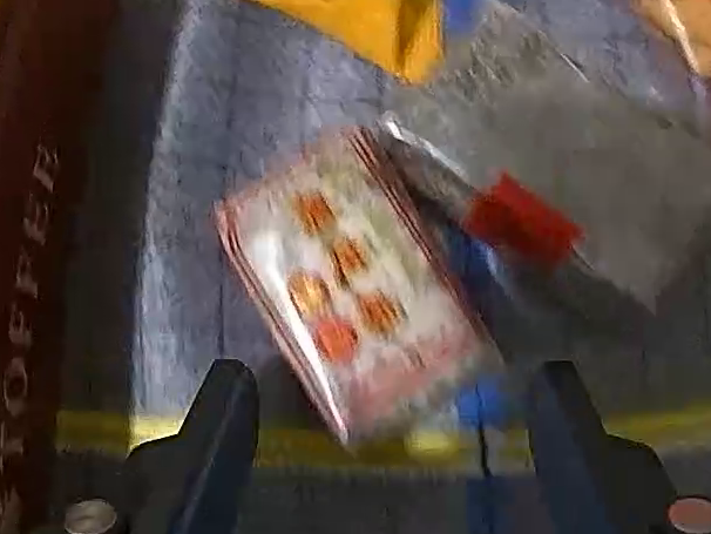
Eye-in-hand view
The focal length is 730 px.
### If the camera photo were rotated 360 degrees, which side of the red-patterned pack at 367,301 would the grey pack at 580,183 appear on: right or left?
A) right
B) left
A) right

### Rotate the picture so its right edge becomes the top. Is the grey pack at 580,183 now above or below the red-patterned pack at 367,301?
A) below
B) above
B) above

